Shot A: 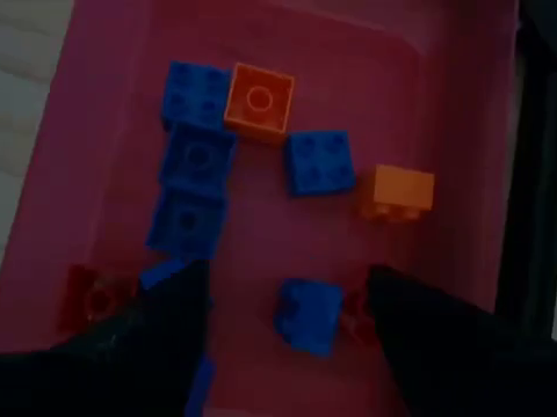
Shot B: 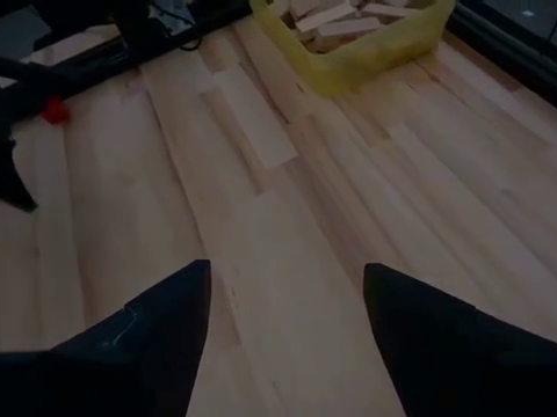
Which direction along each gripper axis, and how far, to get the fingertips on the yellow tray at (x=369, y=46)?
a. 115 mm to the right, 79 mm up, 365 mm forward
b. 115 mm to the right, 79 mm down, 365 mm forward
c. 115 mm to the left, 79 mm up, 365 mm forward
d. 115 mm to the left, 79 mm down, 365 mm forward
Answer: a
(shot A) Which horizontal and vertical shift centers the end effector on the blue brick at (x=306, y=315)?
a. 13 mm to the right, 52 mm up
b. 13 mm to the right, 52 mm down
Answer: b
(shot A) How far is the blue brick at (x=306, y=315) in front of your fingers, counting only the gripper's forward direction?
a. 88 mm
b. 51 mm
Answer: b
